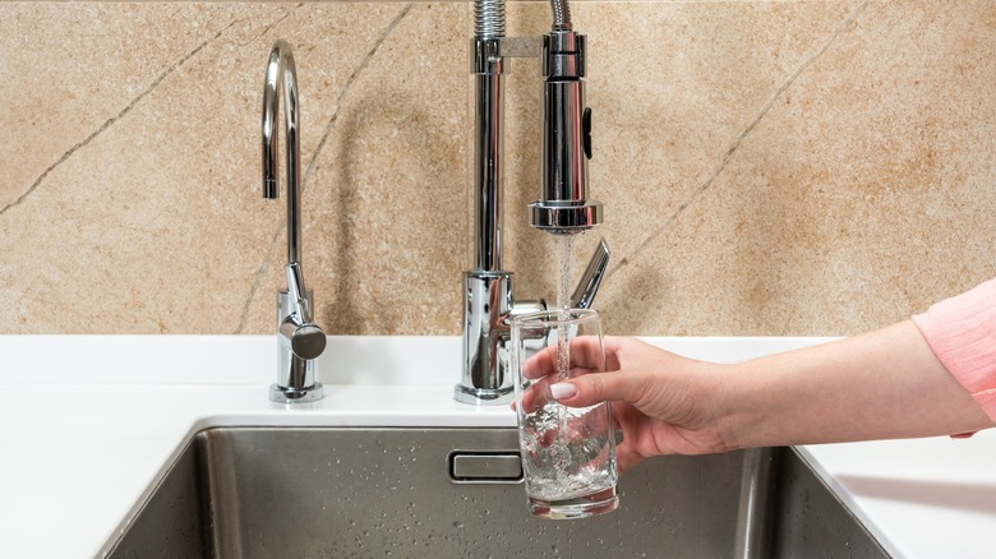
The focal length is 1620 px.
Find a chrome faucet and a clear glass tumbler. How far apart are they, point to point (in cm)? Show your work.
Chrome faucet: pixel (296, 295), depth: about 125.8 cm
Clear glass tumbler: pixel (557, 426), depth: about 108.2 cm
Offset in the image plane: about 21.4 cm
Depth offset = 125.8 - 108.2 = 17.6 cm
Distance = sqrt(offset in the image plane^2 + depth offset^2) = sqrt(21.4^2 + 17.6^2) = 27.7 cm
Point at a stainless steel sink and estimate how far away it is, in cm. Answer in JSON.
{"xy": [456, 504], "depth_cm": 125.9}
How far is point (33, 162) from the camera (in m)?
1.317
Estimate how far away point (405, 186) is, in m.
1.334
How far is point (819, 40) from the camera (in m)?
1.322
